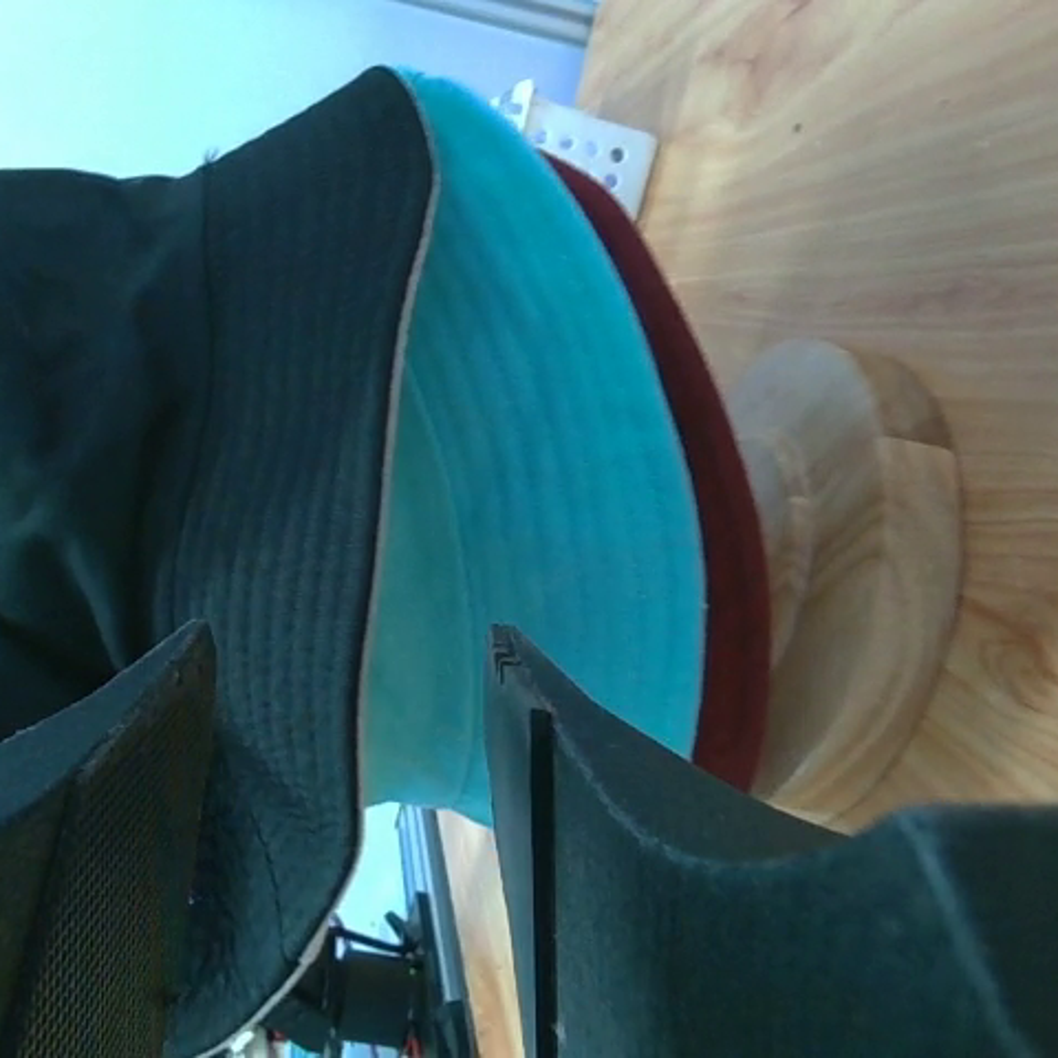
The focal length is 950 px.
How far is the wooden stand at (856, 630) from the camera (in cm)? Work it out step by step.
Physical size ≈ 12.3 cm
Endpoints: (837, 348), (867, 792)
Size in pixels = √((867 − 837)² + (792 − 348)²) = 445 px
Distance = focal length × physical size ÷ size in pixels = 950 × 12.3 ÷ 445 = 26.3 cm
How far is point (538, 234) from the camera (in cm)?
20.5
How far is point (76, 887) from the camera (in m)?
0.081
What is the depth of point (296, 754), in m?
0.182
